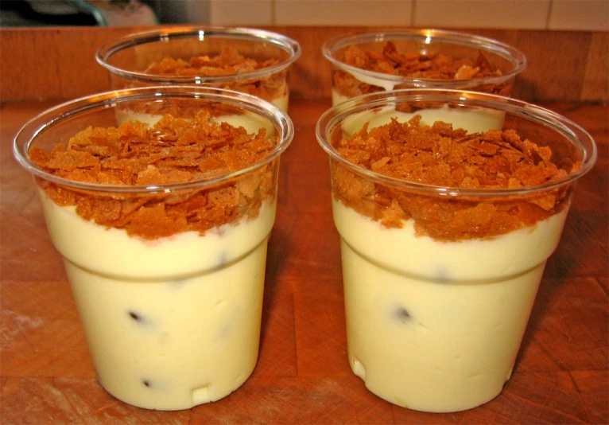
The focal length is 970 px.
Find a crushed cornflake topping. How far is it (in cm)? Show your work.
Pixel: (449, 172)
Edges: (332, 167), (568, 189)
Span in pixels = √((568 − 332)² + (189 − 167)²) = 237 px
Actual span ≈ 6.6 cm
Depth = focal length × actual span / span in pixels = 970 × 6.6 / 237 = 27.0 cm
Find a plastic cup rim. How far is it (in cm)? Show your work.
Pixel: (149, 93)
Edges: (13, 143), (292, 124)
Span in pixels = √((292 − 13)² + (143 − 124)²) = 280 px
Actual span ≈ 8.6 cm
Depth = focal length × actual span / span in pixels = 970 × 8.6 / 280 = 29.8 cm
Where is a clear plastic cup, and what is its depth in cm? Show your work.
Pixel: (161, 244)
Edges: (135, 89), (190, 407)
Span in pixels = √((190 − 135)² + (407 − 89)²) = 323 px
Actual span ≈ 9.0 cm
Depth = focal length × actual span / span in pixels = 970 × 9.0 / 323 = 27.0 cm
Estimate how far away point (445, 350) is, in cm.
27.7
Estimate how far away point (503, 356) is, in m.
0.29
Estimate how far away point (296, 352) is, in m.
0.31
